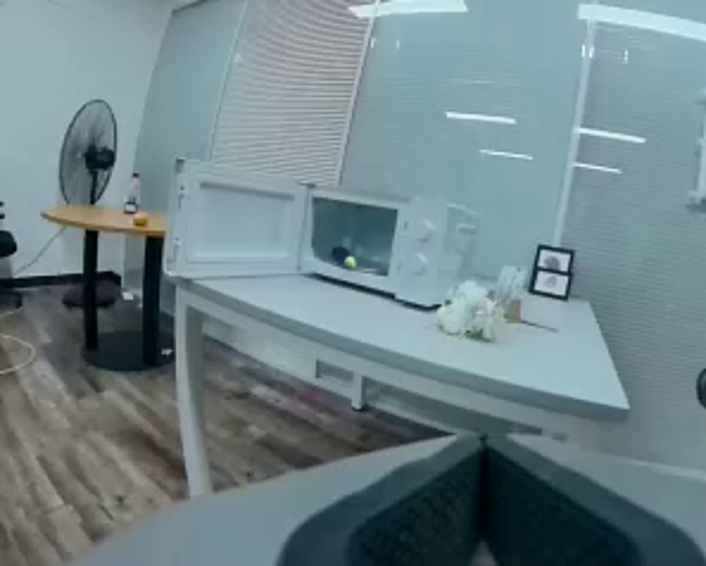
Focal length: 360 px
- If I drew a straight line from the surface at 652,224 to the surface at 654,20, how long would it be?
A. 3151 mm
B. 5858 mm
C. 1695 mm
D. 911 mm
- D
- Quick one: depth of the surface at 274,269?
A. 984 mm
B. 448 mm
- A
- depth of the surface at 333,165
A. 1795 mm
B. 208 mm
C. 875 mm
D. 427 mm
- A
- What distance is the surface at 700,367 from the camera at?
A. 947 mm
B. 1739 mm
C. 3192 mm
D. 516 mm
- A
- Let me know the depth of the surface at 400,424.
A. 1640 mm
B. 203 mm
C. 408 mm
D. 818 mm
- A
